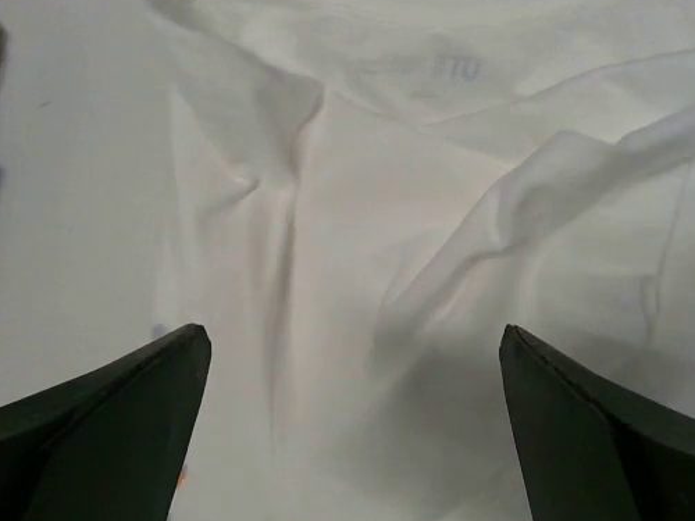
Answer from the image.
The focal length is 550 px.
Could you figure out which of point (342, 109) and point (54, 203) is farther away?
I'd go with point (54, 203).
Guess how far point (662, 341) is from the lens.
About 7.8 inches from the camera.
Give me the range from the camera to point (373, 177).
About 10.1 inches from the camera.
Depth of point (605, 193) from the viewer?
Looks like 8.2 inches.
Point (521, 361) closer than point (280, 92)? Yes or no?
Yes.
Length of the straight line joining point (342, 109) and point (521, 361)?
Approximately 6.9 inches.
